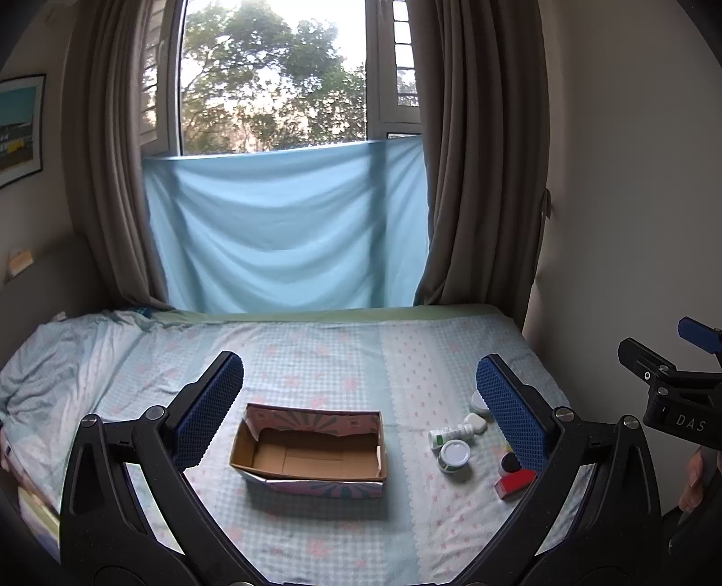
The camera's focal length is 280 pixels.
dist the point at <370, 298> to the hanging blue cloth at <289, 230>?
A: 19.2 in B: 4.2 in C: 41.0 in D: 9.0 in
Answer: A
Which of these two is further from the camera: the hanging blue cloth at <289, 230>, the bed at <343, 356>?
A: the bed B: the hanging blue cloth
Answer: B
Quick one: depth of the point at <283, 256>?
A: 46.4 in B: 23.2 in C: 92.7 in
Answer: A
